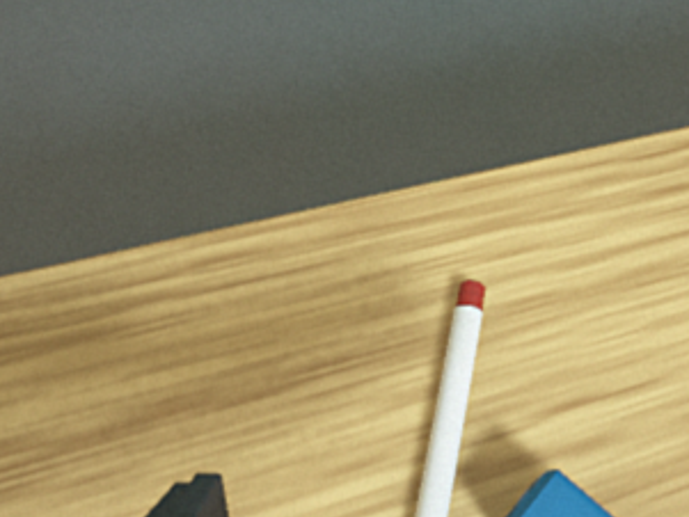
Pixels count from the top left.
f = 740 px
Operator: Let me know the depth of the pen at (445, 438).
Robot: 23.8 centimetres, roughly.
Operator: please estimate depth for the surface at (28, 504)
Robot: About 24.6 centimetres from the camera.
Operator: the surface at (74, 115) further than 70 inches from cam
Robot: no
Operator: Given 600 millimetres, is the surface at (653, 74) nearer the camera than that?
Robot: no
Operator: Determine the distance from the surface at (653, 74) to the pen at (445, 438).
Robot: I get 130.3 centimetres.
